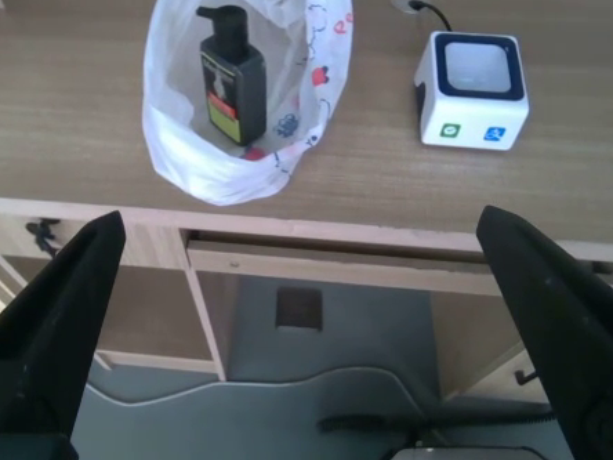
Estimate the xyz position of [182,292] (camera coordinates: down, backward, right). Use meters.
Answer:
(0.139, -0.995, -0.274)

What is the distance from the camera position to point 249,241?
0.53m

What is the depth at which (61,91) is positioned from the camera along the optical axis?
50.7 cm

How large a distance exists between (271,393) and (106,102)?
0.73 meters

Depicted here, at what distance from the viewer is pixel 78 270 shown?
9.5 centimetres

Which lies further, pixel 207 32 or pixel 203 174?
pixel 207 32

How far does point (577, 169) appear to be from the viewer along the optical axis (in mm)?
492

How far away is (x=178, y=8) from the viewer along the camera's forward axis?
1.436 ft

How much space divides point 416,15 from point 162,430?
89.5 cm

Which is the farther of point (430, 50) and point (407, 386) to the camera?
point (407, 386)

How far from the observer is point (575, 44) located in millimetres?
619

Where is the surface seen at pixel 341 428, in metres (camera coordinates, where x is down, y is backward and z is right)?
(0.422, -0.980, 0.072)

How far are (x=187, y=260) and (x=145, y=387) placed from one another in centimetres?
60.1

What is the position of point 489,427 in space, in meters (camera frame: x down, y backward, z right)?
(0.421, -1.015, 0.385)

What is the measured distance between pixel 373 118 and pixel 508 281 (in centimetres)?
42.4

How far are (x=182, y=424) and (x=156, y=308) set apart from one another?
25.5 centimetres

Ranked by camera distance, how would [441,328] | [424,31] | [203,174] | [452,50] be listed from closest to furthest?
1. [203,174]
2. [452,50]
3. [424,31]
4. [441,328]

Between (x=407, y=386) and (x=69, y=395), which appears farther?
(x=407, y=386)

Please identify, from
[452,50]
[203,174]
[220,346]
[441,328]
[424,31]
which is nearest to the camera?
[203,174]

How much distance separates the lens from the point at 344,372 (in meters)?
1.05

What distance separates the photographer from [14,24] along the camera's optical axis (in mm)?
578

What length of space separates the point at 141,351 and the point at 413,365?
0.60m

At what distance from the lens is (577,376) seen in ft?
0.29
